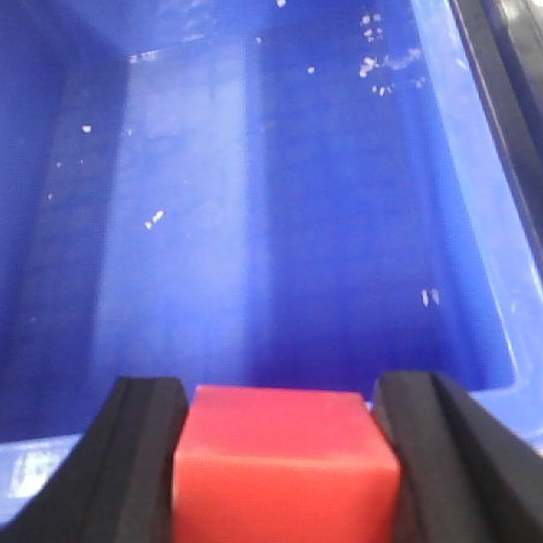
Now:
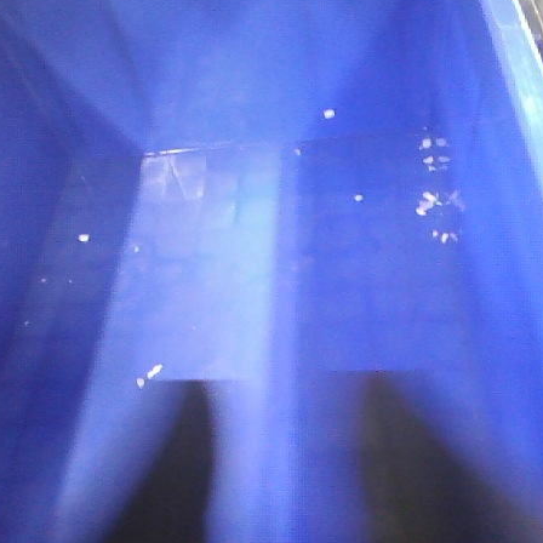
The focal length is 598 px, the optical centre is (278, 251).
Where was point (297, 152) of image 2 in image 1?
[258, 39]
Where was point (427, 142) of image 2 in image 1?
[366, 18]
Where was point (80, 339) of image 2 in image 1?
[95, 203]
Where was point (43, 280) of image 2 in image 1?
[58, 164]
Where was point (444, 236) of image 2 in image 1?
[381, 90]
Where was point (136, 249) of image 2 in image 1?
[130, 132]
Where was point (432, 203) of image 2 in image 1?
[371, 66]
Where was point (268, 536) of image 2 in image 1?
[255, 310]
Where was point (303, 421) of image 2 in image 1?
[276, 234]
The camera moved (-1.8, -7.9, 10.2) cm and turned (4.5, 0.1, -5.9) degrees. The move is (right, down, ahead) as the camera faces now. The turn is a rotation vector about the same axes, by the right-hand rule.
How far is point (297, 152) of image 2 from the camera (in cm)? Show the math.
Same point in image 1: (258, 39)
Lens distortion: small
With the camera's turn undone = (258, 39) rotated by (-4.5, -0.1, 5.9) degrees = (276, 90)
Disparity in y = 90 - 152 = -62 px
Pixels from centre = 90 - 251 = -161 px
Depth = (focal length * move down - pixels from centre * move ahead) / disparity = (598 * (-7.9) - (-161) * 10.2) / (-62) = (-4724.2 - (-1642.2)) / (-62) = -3082 / (-62) = 49.7 cm
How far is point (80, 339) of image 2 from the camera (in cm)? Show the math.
Same point in image 1: (95, 203)
Lens distortion: small
With the camera's turn undone = (95, 203) rotated by (-4.5, -0.1, 5.9) degrees = (98, 231)
Disparity in y = 231 - 339 = -108 px
Pixels from centre = 231 - 251 = -20 px
Depth = (focal length * move down - pixels from centre * move ahead) / disparity = (598 * (-7.9) - (-20) * 10.2) / (-108) = (-4724.2 - (-204)) / (-108) = -4520.2 / (-108) = 41.9 cm
